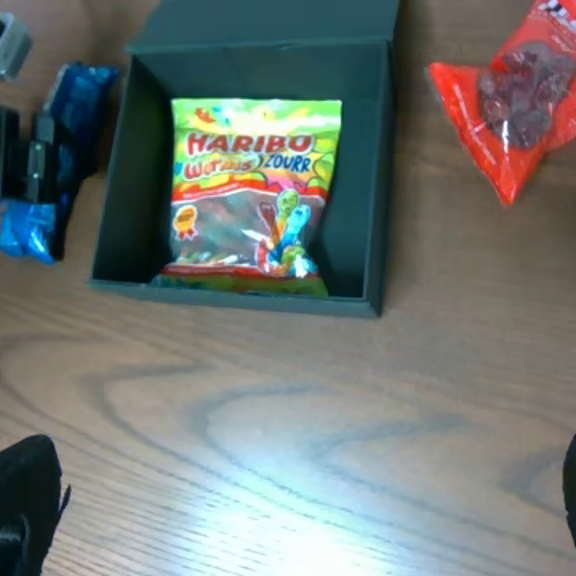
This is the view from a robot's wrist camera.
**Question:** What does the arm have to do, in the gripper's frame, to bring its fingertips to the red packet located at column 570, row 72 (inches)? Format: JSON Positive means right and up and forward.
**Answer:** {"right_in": 7.1, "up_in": 2.3, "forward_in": 12.2}

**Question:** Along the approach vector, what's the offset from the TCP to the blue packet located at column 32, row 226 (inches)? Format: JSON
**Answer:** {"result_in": 13.6}

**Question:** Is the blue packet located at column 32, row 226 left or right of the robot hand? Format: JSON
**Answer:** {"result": "left"}

